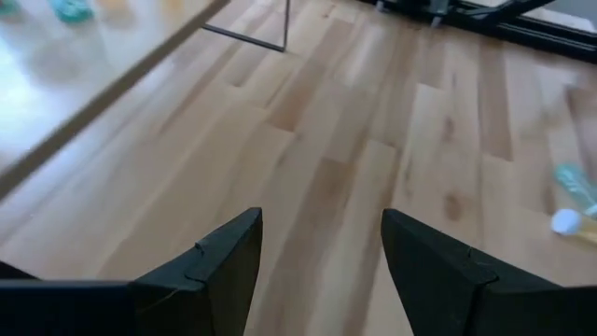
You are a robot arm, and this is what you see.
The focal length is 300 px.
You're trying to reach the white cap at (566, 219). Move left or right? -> right
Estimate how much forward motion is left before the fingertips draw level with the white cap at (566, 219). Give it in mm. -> 176
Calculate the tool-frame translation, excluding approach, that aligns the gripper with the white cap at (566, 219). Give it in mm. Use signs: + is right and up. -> (263, -97)
